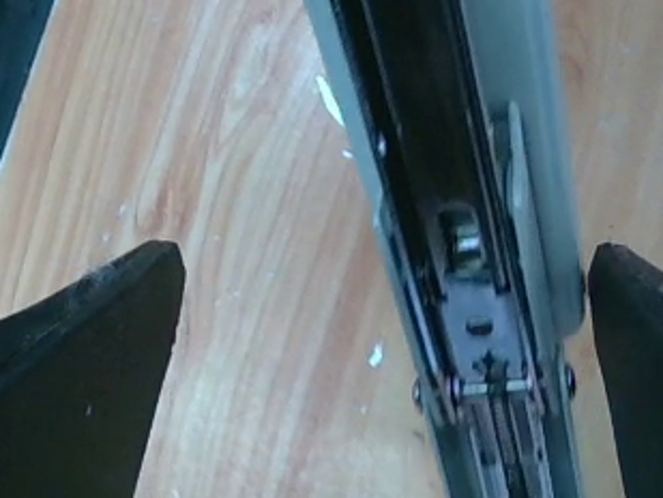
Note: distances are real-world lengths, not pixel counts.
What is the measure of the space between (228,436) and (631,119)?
15.2 cm

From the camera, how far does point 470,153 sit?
106mm

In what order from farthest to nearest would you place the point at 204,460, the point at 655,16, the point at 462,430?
1. the point at 204,460
2. the point at 655,16
3. the point at 462,430

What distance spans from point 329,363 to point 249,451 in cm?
3.5

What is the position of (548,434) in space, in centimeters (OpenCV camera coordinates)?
(3.4, 2.8, 12.9)

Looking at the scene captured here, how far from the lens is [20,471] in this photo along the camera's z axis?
3.91 inches

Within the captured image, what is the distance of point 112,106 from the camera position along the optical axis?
0.907 feet

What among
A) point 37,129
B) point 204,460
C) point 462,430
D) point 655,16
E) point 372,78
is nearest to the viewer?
point 372,78

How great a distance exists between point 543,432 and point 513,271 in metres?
0.030

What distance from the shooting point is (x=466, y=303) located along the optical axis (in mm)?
119

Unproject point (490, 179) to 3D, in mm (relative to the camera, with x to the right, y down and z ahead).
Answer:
(21, -9, 108)

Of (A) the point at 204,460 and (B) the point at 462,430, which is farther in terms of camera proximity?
(A) the point at 204,460

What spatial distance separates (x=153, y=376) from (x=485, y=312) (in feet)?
0.191

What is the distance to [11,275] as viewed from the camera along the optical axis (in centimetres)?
28.0

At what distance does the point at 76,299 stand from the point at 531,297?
6.4 cm

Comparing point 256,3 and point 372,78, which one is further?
point 256,3

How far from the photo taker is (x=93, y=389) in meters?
0.119

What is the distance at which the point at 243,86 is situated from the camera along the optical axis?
26.7cm

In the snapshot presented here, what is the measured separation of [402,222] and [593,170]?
14.2 cm

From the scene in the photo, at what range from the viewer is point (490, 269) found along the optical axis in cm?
11.5

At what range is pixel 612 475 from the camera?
0.232 m

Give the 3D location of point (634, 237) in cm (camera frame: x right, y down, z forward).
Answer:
(8.7, -0.3, 23.5)

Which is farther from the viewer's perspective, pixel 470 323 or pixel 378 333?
pixel 378 333
